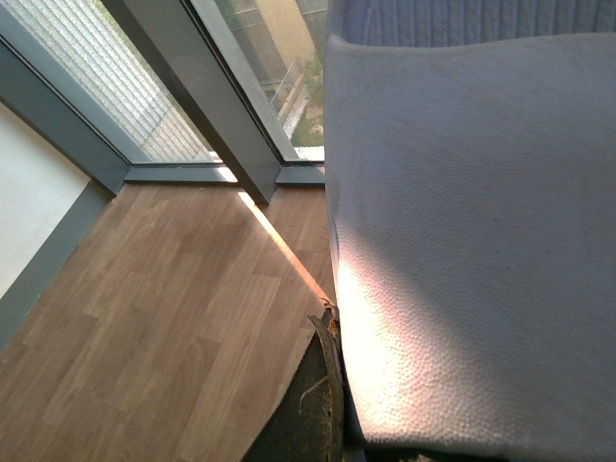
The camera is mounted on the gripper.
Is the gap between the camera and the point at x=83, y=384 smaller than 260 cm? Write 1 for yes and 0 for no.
1
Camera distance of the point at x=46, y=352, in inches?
49.6 in
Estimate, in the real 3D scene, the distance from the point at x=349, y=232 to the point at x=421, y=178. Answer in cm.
1.6 cm
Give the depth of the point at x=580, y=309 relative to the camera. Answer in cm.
6.2 cm
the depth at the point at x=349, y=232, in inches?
2.9 in
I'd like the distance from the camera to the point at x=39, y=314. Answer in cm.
138.5 cm
